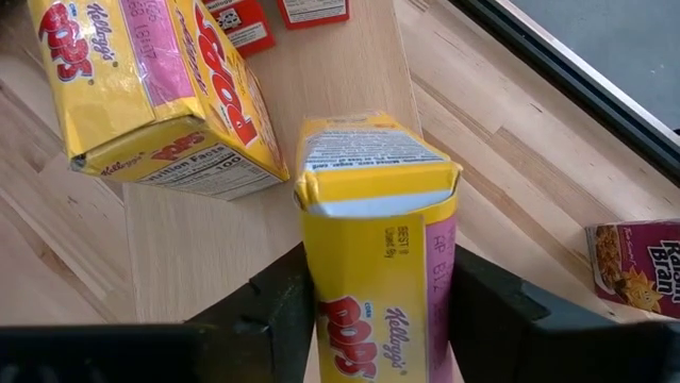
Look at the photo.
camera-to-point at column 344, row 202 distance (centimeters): 7.4
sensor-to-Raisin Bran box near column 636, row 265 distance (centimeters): 28.7
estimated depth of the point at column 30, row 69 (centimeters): 39.7
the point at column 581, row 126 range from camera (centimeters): 35.7
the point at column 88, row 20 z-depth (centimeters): 10.0
